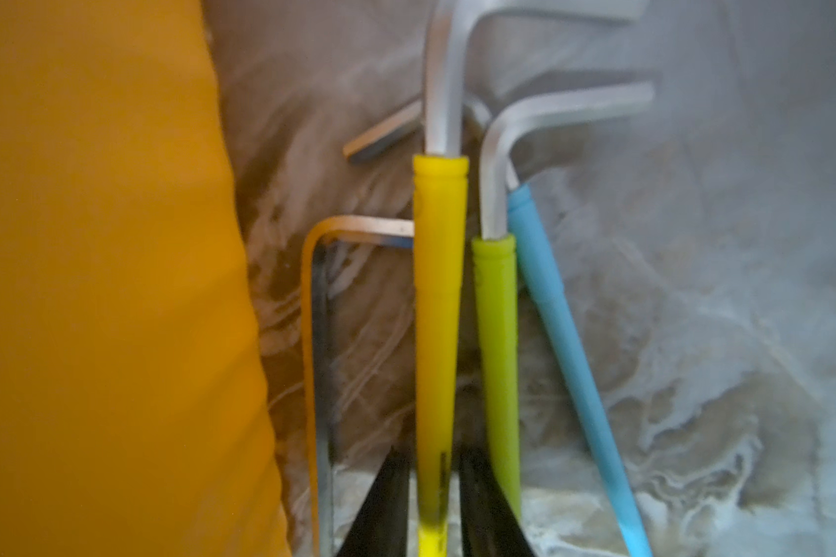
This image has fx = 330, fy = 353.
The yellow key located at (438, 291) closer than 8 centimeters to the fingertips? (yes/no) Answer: yes
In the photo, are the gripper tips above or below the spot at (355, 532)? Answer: above
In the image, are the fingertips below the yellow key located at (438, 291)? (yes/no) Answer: yes
